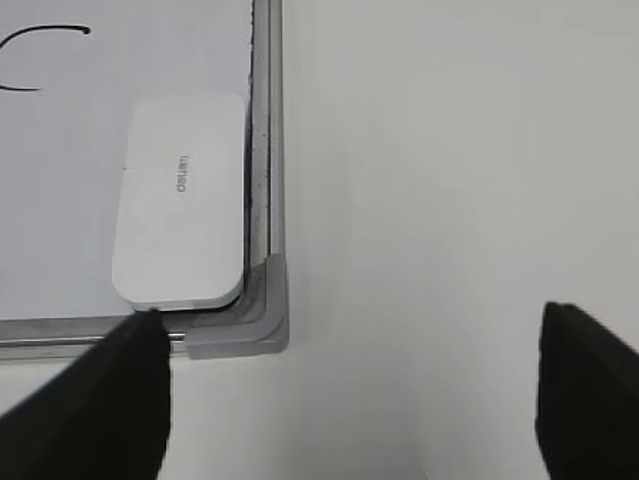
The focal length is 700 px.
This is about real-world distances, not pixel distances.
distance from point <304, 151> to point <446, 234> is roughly 10 centimetres
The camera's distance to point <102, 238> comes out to 37 centimetres.
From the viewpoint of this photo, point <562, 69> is 44 centimetres away.
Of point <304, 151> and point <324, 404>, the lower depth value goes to point <324, 404>.
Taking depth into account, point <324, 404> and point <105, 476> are 24 centimetres apart.
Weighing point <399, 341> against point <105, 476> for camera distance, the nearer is point <105, 476>.
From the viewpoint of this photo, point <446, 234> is 38 centimetres away.
